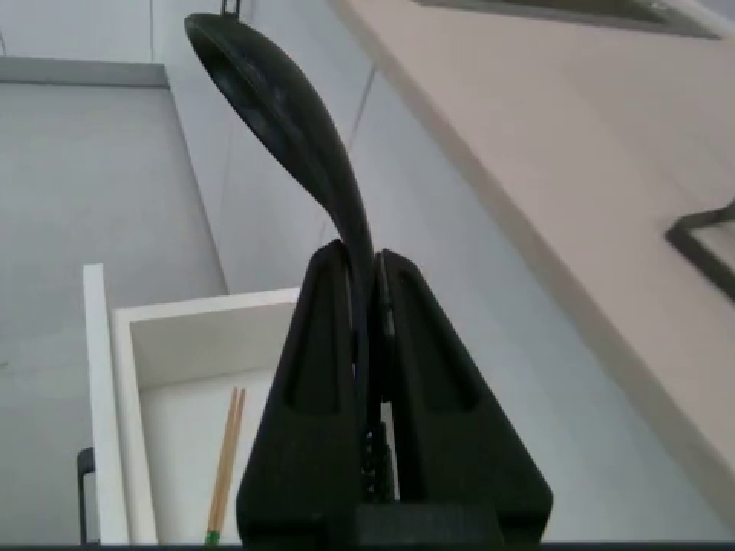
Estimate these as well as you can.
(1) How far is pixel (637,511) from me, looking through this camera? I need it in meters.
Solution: 0.257m.
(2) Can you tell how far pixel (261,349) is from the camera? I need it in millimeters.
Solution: 563mm.
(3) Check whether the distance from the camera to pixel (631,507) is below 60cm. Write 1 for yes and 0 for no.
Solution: 1
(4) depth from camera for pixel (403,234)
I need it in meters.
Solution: 0.428m.
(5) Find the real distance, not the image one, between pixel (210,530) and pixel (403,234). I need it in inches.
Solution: 13.3in.
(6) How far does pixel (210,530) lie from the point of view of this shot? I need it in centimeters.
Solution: 46.9cm.
